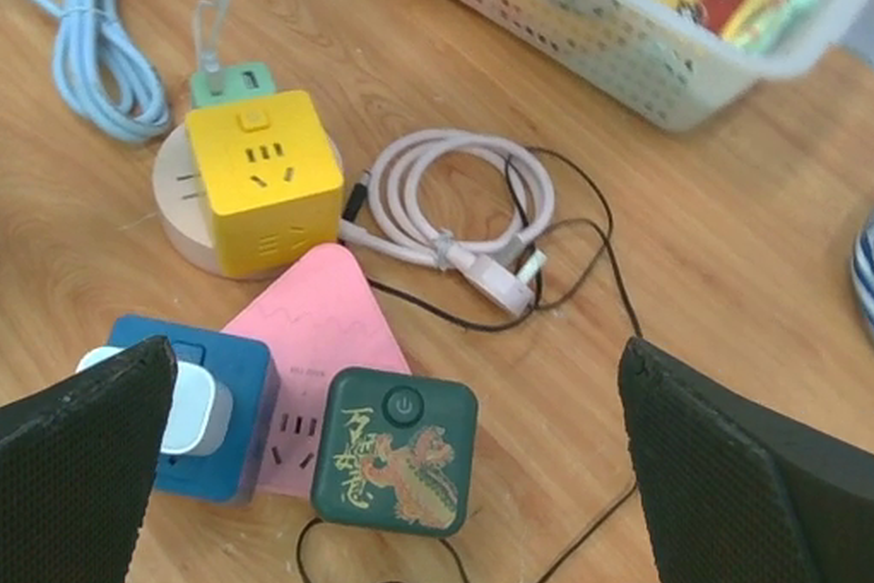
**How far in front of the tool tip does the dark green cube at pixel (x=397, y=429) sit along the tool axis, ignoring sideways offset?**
1.8 in

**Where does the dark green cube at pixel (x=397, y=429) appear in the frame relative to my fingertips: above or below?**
below

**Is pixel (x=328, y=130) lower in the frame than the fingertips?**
no

